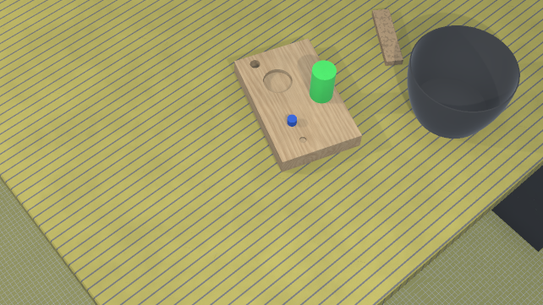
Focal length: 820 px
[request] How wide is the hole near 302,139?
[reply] Roughly 1.0 centimetres.
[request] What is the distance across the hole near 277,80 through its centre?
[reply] Roughly 4.3 centimetres.
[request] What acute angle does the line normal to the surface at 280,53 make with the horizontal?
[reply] Roughly 90 deg.
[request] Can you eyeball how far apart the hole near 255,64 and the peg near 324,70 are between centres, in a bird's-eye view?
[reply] Roughly 10.9 centimetres.
